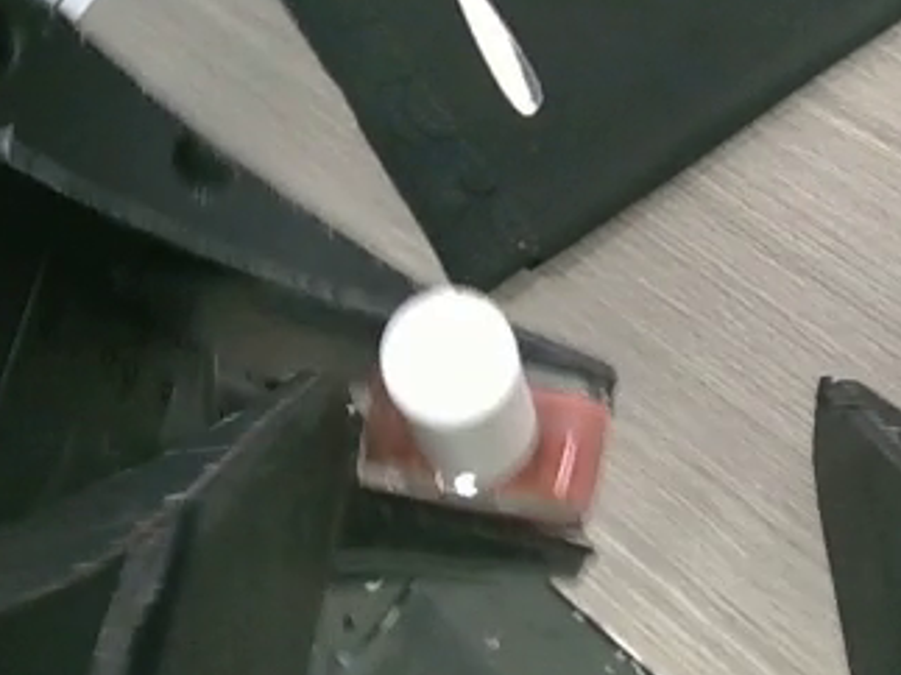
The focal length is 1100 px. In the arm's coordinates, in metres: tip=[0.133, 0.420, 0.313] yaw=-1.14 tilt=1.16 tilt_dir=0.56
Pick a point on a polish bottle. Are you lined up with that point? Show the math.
Polish bottle: at (481, 430)
Spot straight below the gripper: (572, 406)
Gap right in the image ≈ -0.003 m
Gap up in the image ≈ -0.007 m
Image right, in the arm's axes = (cos(yaw), sin(yaw)) = (cos(-1.14), sin(-1.14)) = (0.418, -0.909)
Image up, in the arm's axes = (-sin(yaw), cos(yaw)) = (0.909, 0.418)
Move = gap right × image right + gap up × image up = -0.003 × (0.418, -0.909) + (-0.007) × (0.909, 0.418) = (-0.008, 0.000) m
Goal = tip + move = (0.133, 0.420) + (-0.008, 0.000) = (0.125, 0.420) m
Distance to move = √((-0.008)² + 0.000²) = 0.008 m
Lined up (within 0.02 m)? 0.008 < 0.02, so yes
